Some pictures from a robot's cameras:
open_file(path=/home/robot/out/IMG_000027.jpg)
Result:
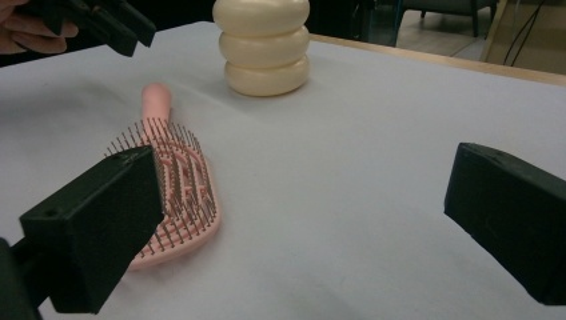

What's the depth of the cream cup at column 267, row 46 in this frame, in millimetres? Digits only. 291
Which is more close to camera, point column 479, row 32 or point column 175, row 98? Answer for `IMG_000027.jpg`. point column 175, row 98
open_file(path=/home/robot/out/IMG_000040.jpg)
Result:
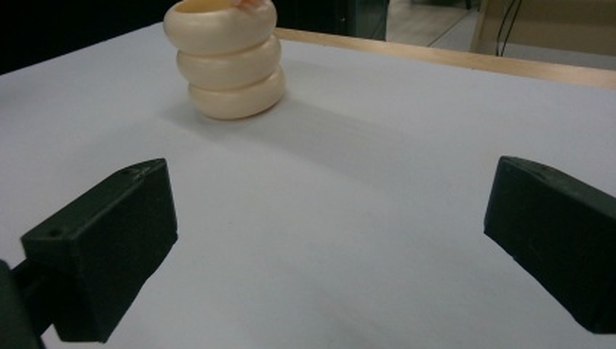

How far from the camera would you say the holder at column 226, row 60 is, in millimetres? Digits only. 276
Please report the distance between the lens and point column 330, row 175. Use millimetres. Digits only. 240
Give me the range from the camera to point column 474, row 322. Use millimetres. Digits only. 149
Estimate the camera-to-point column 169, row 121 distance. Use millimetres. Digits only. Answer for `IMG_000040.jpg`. 327
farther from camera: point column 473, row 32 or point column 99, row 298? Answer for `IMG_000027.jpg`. point column 473, row 32
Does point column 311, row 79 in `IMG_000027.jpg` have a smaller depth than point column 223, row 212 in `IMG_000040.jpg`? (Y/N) N
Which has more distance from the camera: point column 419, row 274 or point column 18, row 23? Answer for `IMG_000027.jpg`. point column 18, row 23
